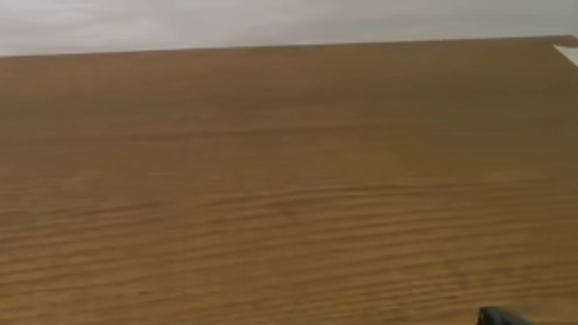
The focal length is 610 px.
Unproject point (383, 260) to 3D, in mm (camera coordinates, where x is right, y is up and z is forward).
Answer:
(56, -61, 392)

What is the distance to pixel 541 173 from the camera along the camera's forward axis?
50.5 cm

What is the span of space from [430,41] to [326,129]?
0.256 meters

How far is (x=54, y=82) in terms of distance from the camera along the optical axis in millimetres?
540

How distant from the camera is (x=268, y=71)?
60.9 cm

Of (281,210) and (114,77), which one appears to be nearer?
(281,210)

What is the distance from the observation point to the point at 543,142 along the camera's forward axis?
547mm

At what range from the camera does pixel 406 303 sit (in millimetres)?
363

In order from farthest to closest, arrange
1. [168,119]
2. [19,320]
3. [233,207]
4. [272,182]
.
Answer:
1. [168,119]
2. [272,182]
3. [233,207]
4. [19,320]

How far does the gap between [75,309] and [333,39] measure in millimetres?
455

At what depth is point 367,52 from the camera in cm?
67.5

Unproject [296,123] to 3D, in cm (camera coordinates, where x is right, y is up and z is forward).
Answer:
(0.4, 3.3, 52.7)

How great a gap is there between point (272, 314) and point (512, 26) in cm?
53.6

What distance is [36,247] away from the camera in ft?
1.164

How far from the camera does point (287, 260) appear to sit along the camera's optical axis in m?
0.379

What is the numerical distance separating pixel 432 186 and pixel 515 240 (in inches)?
2.68

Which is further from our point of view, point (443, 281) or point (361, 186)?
point (361, 186)

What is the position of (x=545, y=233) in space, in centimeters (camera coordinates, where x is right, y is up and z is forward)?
(16.6, -4.7, 44.0)

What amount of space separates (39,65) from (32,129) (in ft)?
0.415

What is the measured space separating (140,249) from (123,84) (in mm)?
233

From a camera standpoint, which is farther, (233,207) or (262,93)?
(262,93)

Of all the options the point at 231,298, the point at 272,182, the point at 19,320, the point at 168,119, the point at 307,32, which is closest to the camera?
the point at 19,320

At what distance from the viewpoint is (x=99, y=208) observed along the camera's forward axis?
395 mm
